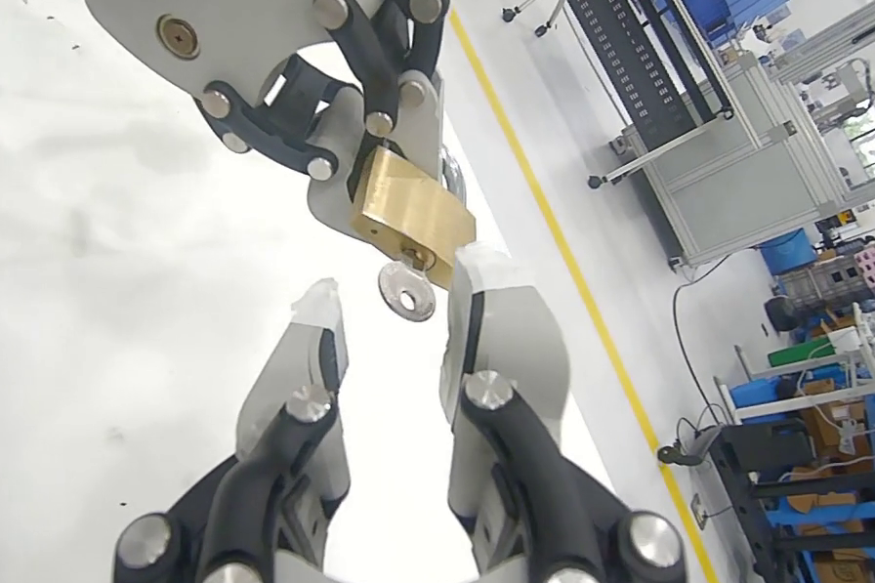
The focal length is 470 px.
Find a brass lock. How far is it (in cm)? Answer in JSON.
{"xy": [406, 215], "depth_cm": 14.2}
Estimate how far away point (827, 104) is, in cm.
259.0
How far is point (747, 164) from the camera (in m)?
2.619
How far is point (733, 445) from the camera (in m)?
1.975
